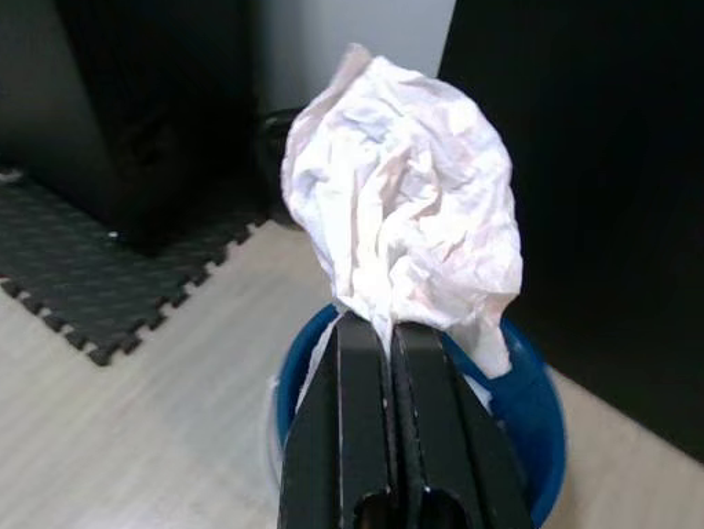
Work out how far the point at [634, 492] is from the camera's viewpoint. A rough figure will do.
~841 mm
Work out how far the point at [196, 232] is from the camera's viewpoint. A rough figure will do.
~1003 mm
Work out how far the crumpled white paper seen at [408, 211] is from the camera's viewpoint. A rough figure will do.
~118 mm
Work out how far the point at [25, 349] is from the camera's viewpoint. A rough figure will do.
~852 mm
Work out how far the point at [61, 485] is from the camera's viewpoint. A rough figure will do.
~762 mm
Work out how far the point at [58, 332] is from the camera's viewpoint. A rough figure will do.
~871 mm
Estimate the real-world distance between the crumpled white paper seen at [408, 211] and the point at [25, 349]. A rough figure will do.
~912 mm
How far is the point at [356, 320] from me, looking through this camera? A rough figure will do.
~106 mm
